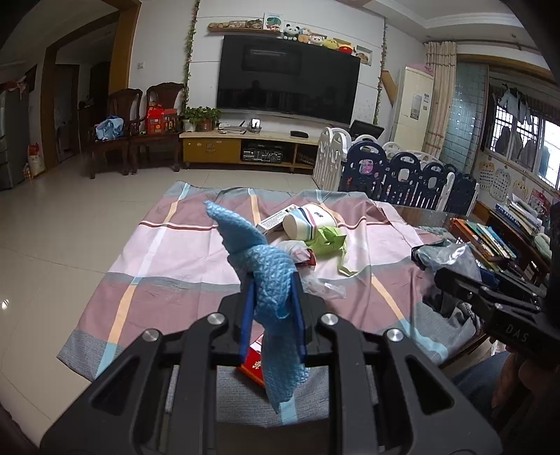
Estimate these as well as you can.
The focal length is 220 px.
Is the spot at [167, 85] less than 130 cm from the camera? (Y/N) N
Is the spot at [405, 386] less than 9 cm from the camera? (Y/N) Y
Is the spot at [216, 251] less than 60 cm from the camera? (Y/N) Y
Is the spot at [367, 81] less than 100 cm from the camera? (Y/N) N
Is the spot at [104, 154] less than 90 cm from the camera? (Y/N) N
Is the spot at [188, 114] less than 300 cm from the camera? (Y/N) Y
